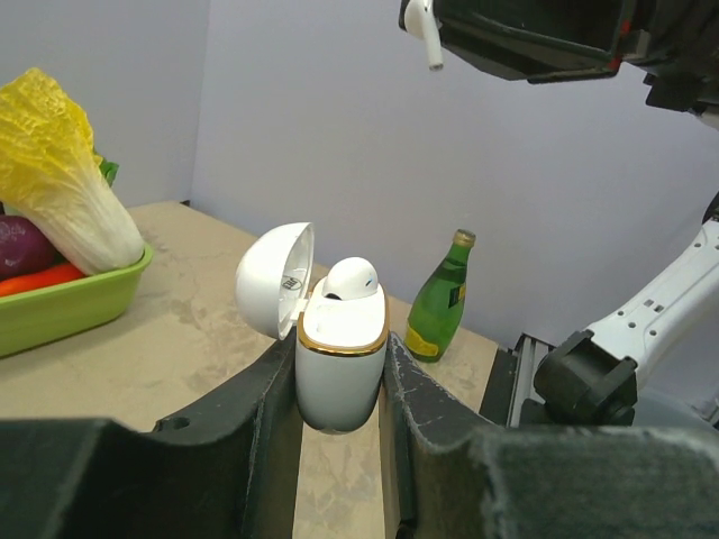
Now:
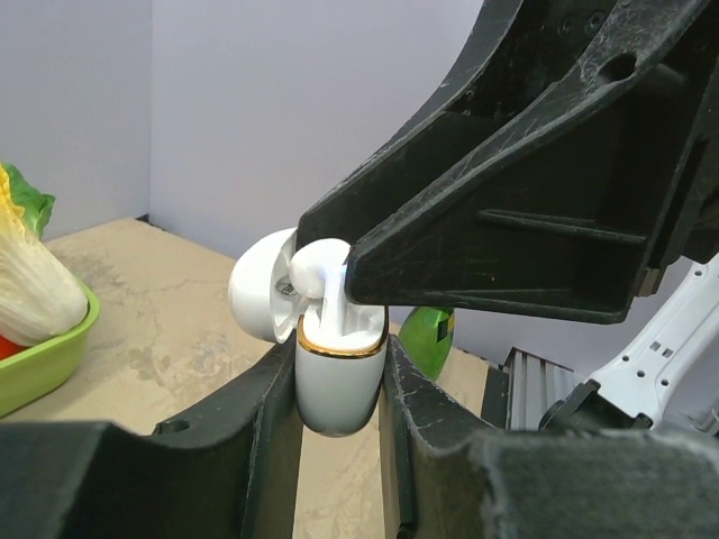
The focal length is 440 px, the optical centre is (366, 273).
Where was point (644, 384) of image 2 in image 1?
[634, 333]
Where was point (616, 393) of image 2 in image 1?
[607, 340]
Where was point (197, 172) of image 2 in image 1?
[237, 161]
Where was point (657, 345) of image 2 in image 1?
[651, 302]
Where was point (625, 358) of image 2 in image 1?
[620, 313]
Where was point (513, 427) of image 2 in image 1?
[518, 396]
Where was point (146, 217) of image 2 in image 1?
[188, 202]
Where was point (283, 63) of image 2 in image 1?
[322, 64]
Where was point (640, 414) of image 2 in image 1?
[627, 357]
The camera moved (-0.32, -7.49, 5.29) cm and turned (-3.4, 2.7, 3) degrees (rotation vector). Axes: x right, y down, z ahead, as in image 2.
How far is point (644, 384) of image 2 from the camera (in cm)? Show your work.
Match in image 1: (634, 333)
Lens distortion: small
Corrected for the turn = (634, 333) rotated by (3.4, -2.7, -3) degrees = (607, 292)
Parallax in y = 292 − 384 = -92 px
Pixels from centre = 292 − 273 = 19 px
Depth = (focal length × move down − pixels from centre × move ahead) ÷ parallax = (440 × (-7.49) − 19 × 5.29) ÷ (-92) = (-3295.6 − 100.51) ÷ (-92) = -3396.11 ÷ (-92) = 36.9 cm
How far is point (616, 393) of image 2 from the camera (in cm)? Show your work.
Match in image 1: (607, 340)
Lens distortion: small
Corrected for the turn = (607, 340) rotated by (3.4, -2.7, -3) degrees = (582, 300)
Parallax in y = 300 − 393 = -93 px
Pixels from centre = 300 − 273 = 27 px
Depth = (focal length × move down − pixels from centre × move ahead) ÷ parallax = (440 × (-7.49) − 27 × 5.29) ÷ (-93) = (-3295.6 − 142.83) ÷ (-93) = -3438.43 ÷ (-93) = 37.0 cm
